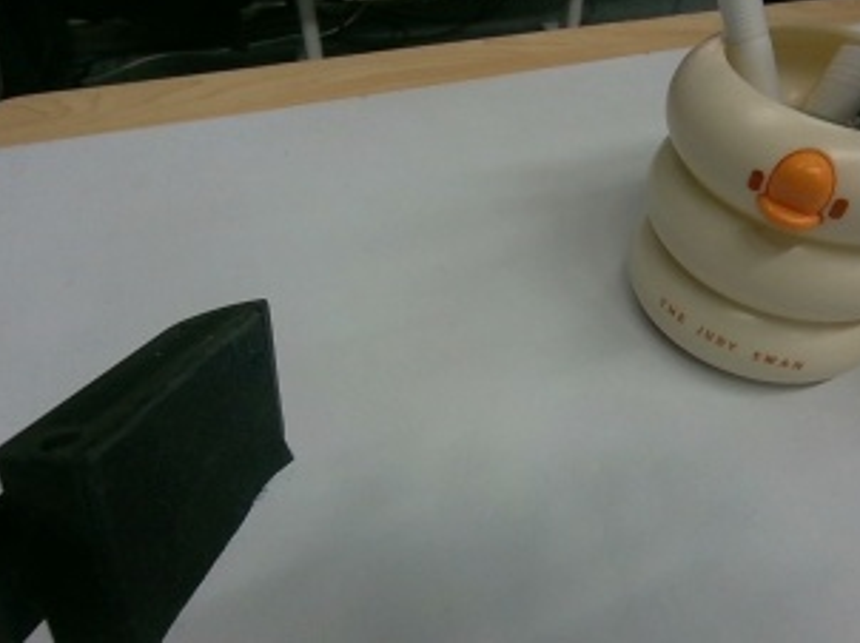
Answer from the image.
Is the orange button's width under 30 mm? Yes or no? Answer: yes
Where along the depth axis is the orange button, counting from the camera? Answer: 164 mm
